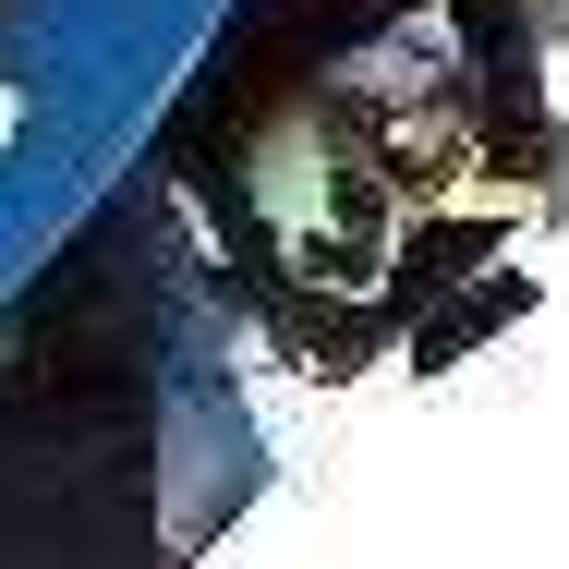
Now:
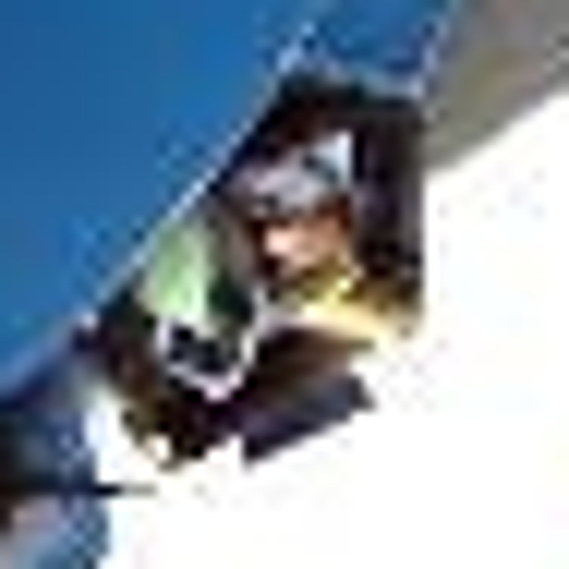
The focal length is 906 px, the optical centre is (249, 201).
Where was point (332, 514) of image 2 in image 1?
[521, 416]
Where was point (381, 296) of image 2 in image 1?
[516, 169]
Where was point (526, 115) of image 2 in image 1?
out of view
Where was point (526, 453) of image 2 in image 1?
out of view
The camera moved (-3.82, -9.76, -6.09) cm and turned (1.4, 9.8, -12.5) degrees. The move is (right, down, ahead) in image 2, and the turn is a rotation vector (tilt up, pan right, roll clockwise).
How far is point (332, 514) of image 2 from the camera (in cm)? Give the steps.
Same point in image 1: (521, 416)
Lens distortion: too large to triangulate
Depth by eye: about 210.2 cm
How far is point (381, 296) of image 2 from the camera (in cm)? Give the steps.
Same point in image 1: (516, 169)
Lens distortion: too large to triangulate
Depth by eye: about 138.4 cm
